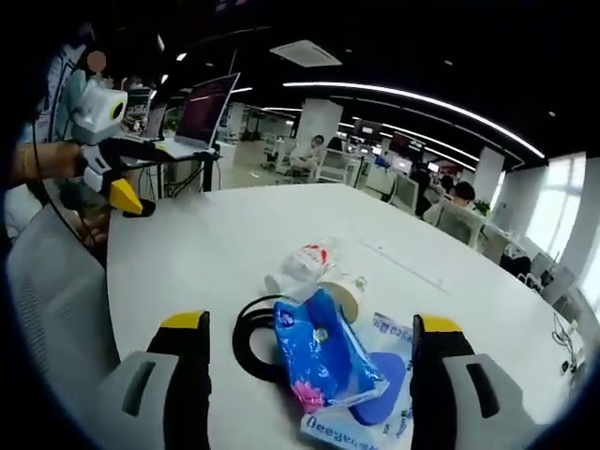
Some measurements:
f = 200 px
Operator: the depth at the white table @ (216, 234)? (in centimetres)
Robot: 39.7cm
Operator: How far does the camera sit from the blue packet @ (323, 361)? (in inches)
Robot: 6.6in
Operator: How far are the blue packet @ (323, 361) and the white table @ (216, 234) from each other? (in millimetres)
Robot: 338mm
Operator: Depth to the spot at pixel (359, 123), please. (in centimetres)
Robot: 331.8cm
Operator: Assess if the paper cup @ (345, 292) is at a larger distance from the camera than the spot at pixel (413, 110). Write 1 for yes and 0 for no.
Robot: 0
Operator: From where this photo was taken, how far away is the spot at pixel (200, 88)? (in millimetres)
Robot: 515mm
